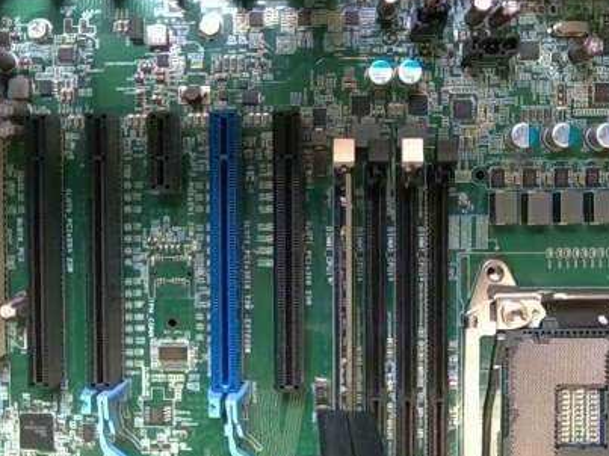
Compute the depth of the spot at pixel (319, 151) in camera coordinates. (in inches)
Roughly 7.8 inches
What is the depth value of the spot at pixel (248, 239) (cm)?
Roughly 19.9 centimetres
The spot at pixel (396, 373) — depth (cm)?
Roughly 19.8 centimetres
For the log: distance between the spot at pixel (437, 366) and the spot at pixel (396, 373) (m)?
Roughly 0.014 metres
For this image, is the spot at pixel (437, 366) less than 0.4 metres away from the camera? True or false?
True
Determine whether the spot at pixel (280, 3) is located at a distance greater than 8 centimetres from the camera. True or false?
True
